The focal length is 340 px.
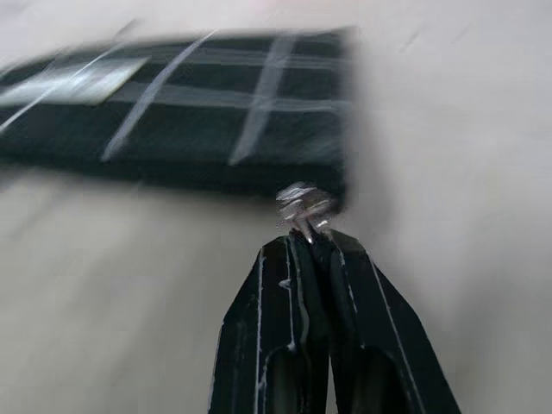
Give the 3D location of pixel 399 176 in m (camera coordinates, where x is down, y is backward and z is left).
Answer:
(-0.013, -0.138, -0.051)

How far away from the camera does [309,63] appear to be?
5.98 inches

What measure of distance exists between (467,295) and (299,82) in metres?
0.102

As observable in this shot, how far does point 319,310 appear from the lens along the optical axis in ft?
0.214

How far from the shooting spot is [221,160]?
115mm

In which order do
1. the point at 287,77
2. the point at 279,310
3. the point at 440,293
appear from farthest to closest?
the point at 287,77
the point at 440,293
the point at 279,310

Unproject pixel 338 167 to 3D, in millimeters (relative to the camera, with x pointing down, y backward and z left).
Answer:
(-14, -113, -21)

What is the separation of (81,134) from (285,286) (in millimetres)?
115

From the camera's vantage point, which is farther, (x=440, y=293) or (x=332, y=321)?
(x=440, y=293)

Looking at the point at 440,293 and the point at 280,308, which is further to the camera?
the point at 440,293

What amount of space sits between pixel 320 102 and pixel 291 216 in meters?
0.060

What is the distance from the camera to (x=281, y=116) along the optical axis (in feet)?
0.418

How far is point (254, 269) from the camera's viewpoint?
0.074m

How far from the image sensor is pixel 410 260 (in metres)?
0.119

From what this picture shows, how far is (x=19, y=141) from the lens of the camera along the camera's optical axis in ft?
0.467

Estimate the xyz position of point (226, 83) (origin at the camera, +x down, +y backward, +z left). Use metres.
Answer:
(-0.053, -0.143, 0.020)

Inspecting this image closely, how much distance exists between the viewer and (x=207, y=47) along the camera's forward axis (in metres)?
0.164

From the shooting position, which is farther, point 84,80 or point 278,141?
point 84,80

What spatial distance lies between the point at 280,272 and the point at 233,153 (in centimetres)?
5.7

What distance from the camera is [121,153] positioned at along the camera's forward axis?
12.7cm

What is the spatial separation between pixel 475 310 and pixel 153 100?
0.142 m

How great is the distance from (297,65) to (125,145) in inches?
3.20

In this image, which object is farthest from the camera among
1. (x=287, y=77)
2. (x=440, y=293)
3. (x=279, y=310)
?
(x=287, y=77)
